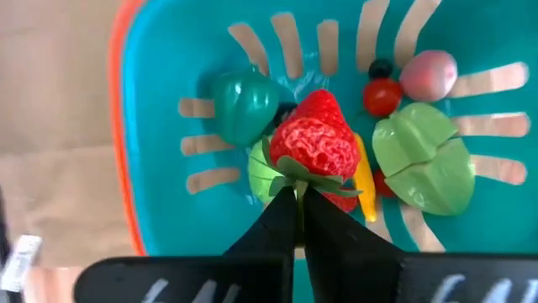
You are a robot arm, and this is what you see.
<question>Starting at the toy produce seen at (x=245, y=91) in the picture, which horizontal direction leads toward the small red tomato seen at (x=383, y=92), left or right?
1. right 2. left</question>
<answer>1</answer>
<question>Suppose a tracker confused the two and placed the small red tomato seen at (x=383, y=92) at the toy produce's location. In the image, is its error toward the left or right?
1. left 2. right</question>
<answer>1</answer>
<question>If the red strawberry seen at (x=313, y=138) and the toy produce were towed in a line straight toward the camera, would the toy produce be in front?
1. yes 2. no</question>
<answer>2</answer>
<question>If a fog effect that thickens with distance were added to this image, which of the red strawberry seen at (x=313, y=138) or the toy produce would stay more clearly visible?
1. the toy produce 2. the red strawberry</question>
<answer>2</answer>
